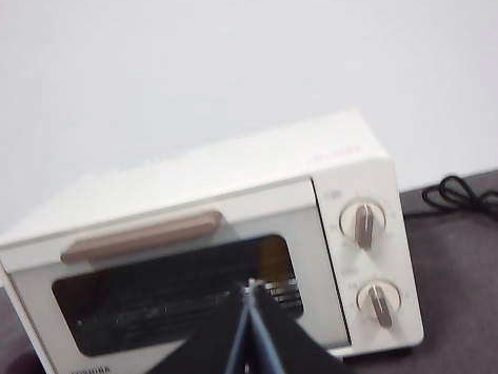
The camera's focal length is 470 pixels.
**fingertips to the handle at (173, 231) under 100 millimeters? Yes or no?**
no

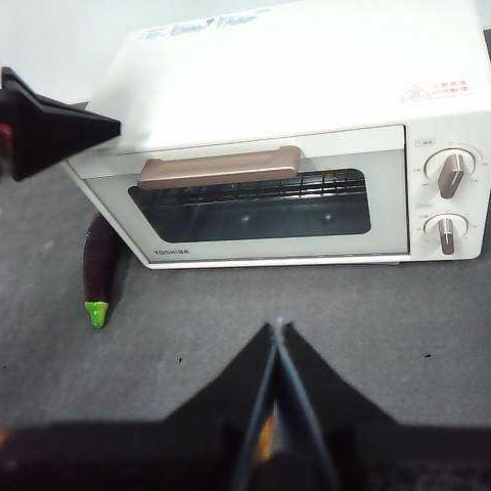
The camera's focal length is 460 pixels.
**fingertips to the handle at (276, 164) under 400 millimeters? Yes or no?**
yes

